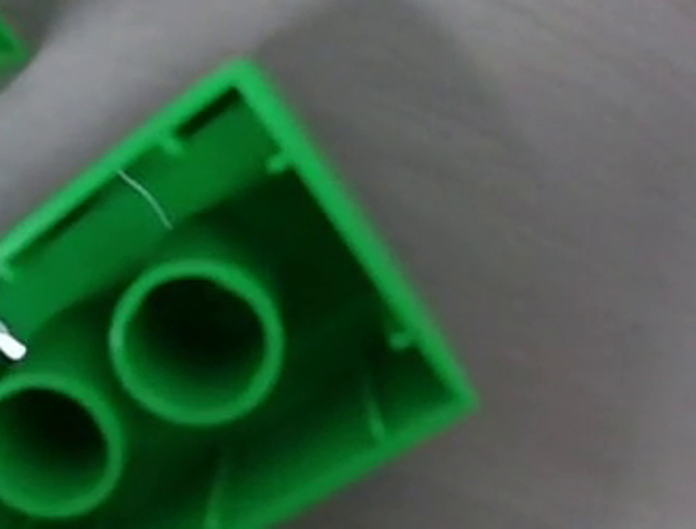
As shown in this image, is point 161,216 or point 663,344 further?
point 663,344

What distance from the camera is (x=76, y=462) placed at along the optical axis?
2.82 inches

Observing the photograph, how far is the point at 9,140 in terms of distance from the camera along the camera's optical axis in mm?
83

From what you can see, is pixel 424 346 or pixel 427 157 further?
pixel 427 157

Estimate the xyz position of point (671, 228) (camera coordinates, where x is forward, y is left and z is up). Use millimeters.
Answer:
(88, -34, 5)

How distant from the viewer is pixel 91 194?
6.4 cm

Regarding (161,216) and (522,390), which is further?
(522,390)

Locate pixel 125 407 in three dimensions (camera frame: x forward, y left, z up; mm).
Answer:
(69, 18, -11)

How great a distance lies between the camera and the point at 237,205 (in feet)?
0.24

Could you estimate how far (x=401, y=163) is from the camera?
3.36 inches

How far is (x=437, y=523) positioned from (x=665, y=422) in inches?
1.11

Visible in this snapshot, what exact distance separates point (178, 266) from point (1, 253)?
0.01 meters

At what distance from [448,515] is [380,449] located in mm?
33

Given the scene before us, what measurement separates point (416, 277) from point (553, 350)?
17mm

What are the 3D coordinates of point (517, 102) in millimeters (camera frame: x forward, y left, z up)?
(84, -17, 16)

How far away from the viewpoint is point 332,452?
69 mm

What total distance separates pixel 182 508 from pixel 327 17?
0.05 meters

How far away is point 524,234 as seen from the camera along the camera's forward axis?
8.8 cm

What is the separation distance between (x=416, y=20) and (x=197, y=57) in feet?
0.07

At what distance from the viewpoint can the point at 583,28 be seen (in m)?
0.08

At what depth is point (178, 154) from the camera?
0.07 meters
